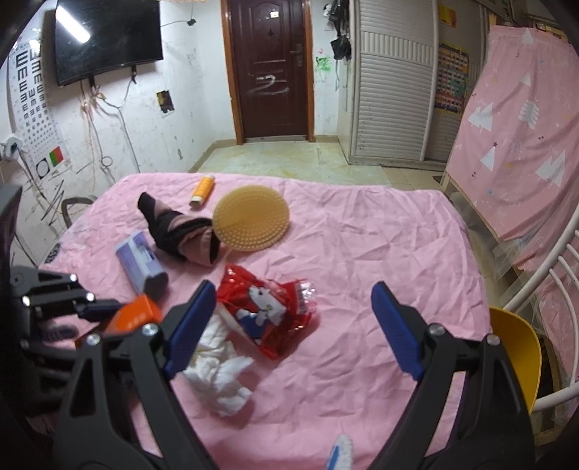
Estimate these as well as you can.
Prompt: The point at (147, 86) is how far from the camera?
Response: 107.6 cm

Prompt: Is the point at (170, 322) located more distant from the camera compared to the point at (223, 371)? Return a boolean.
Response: False

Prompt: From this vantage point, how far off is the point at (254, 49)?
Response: 174.2 cm

